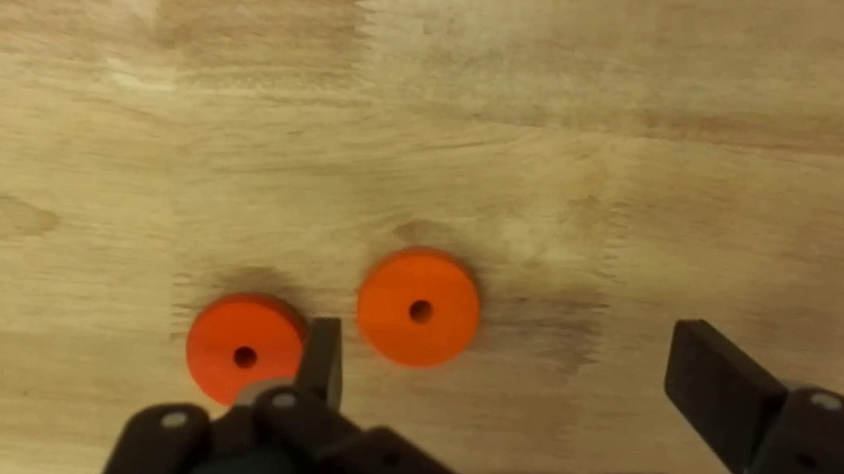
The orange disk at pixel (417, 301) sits 18 centimeters from the camera.
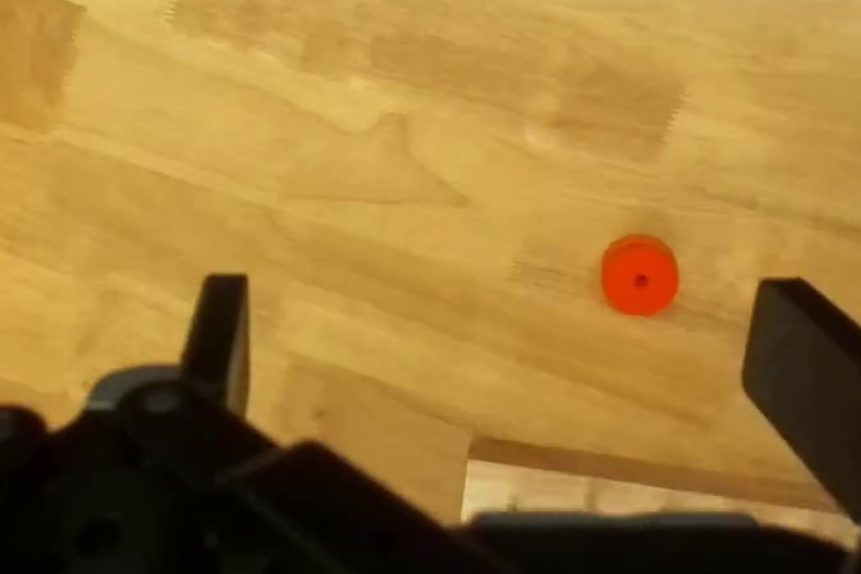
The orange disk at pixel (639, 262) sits 47 centimeters from the camera.
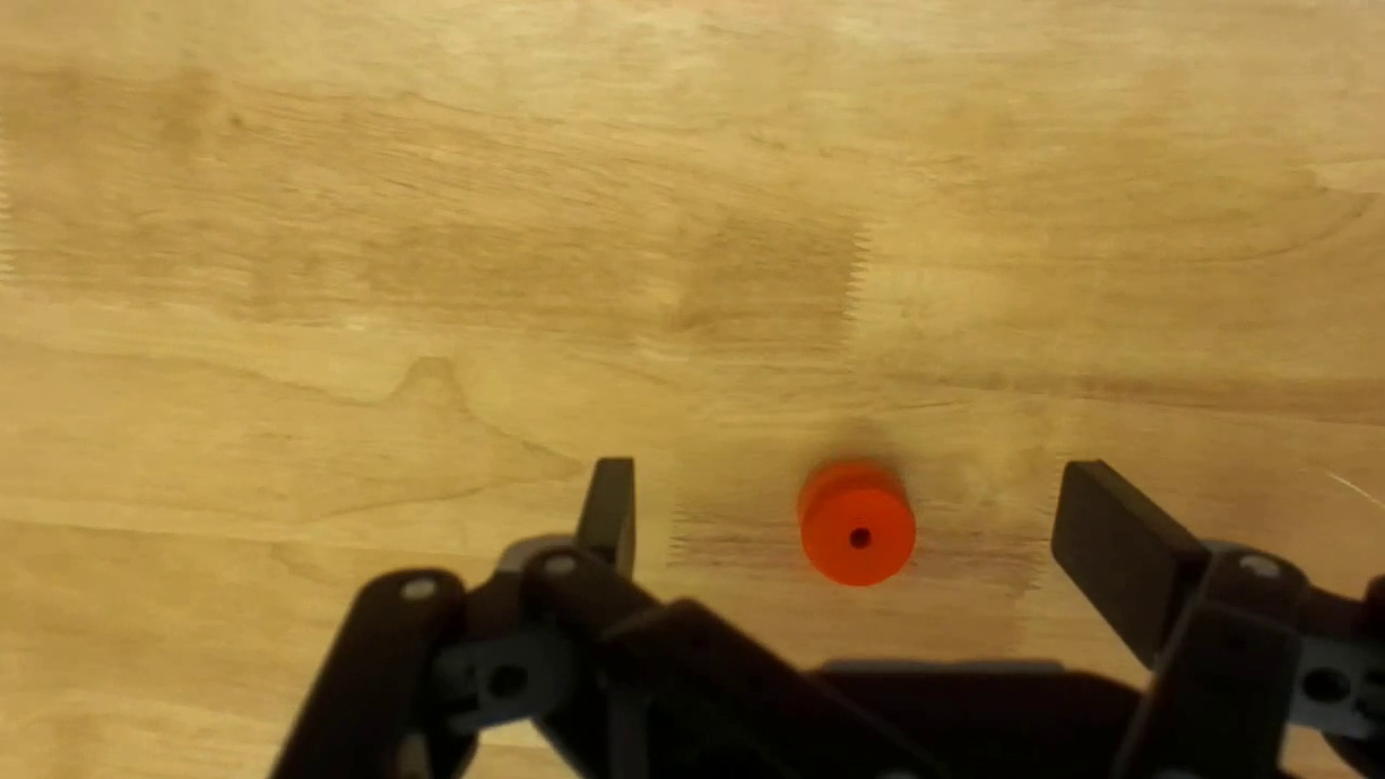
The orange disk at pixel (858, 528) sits 26 centimeters from the camera.
